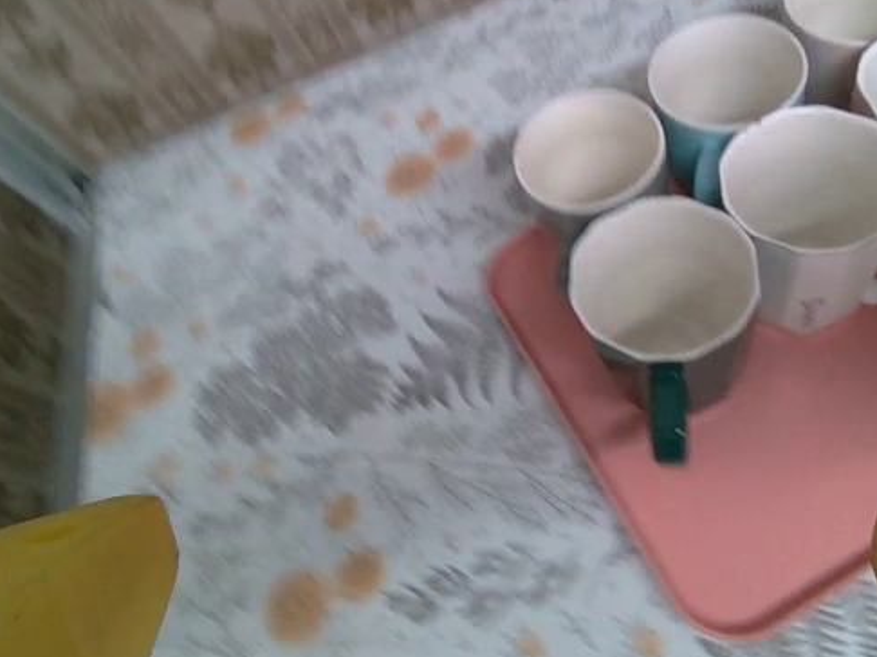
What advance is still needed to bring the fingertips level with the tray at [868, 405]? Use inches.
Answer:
Around 9.0 inches forward.
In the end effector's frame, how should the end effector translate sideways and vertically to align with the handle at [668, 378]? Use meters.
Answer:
The gripper should go 0.065 meters right and 0.100 meters down.
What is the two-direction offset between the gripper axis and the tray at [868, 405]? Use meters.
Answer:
To line the gripper up with the tray at [868, 405] in its own frame, it should move 0.187 meters right and 0.154 meters down.
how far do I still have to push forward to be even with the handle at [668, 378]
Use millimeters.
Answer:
The handle at [668, 378] is 178 millimeters ahead.
